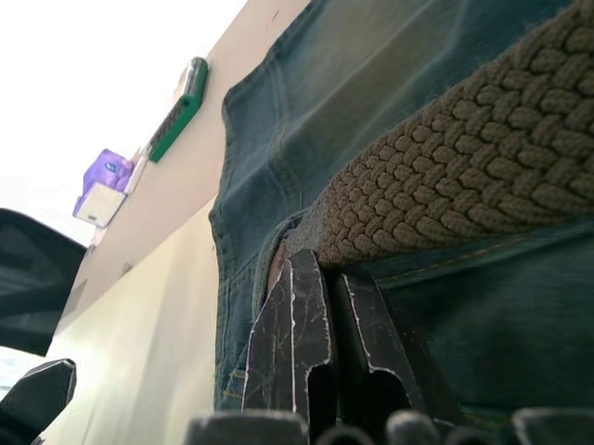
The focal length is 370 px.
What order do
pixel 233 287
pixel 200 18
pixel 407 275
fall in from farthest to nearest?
pixel 200 18 → pixel 233 287 → pixel 407 275

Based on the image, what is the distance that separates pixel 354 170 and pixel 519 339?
0.06 m

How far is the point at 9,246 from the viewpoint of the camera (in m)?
0.87

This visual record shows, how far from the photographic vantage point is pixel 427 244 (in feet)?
0.21

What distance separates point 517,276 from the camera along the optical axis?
0.10 meters

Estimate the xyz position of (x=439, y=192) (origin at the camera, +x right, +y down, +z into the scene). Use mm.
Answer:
(24, -5, 62)

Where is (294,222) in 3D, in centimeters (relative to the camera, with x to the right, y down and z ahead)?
(-0.2, -0.1, 17.3)

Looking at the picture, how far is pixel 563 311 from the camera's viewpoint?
0.294 ft

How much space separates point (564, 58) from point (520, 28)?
93 mm

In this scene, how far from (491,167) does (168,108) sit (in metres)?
0.57

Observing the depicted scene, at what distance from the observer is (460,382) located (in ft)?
0.33

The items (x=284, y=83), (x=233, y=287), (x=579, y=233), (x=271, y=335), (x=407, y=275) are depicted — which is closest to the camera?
(x=271, y=335)

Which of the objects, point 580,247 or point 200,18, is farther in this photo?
point 200,18

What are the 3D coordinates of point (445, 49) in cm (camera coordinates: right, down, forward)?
(6.2, -7.3, 15.1)

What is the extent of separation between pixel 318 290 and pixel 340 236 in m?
0.01

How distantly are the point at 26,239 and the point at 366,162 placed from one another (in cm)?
103.1

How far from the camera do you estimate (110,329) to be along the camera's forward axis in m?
0.40

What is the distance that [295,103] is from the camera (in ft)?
0.85

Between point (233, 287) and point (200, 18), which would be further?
point (200, 18)

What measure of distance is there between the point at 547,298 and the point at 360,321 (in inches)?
2.37

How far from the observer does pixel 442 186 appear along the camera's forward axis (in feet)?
0.20

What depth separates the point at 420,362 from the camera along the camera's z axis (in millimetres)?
60

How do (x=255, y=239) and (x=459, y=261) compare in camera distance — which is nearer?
(x=459, y=261)
